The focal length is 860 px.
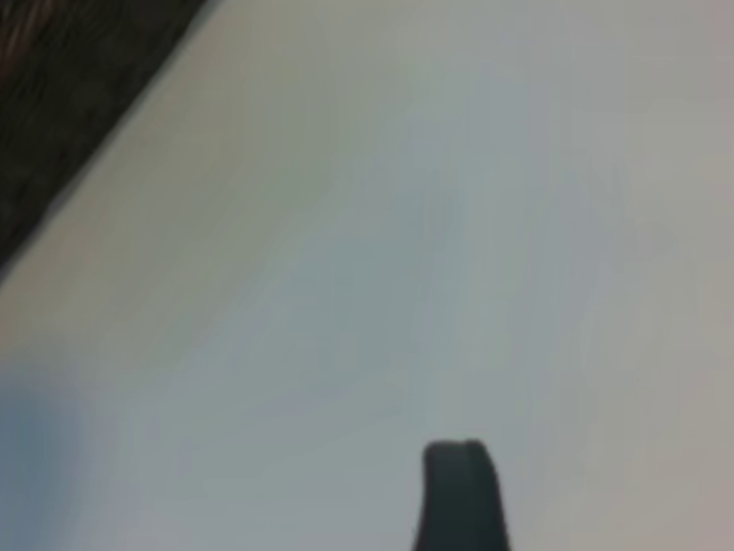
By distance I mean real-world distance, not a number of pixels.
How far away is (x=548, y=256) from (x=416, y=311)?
3.1cm

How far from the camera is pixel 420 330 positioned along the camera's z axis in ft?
0.647

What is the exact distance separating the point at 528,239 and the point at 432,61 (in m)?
0.055

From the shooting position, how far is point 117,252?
0.239 m

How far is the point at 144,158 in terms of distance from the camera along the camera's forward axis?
0.246m

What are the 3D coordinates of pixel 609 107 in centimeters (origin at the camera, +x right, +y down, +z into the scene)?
(5.4, -3.8, 19.6)

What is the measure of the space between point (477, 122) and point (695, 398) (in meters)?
0.078

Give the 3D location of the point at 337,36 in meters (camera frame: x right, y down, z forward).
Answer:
(-0.008, -0.065, 0.233)

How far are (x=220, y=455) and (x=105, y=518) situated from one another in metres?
0.034

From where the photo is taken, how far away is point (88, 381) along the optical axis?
0.749 feet

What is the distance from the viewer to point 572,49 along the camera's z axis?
0.670 ft

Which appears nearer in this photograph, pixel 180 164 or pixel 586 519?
pixel 586 519

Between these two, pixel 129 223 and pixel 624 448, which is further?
pixel 129 223

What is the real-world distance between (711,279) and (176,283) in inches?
5.03

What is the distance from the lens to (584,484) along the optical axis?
0.573 feet

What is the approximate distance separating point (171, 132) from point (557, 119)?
109 millimetres

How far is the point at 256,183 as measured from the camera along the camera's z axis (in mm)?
228

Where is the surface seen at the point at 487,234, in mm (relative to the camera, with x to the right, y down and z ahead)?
(27, -9, 198)

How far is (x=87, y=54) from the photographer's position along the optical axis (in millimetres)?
220

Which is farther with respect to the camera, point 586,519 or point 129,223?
point 129,223

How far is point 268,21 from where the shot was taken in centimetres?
24.4
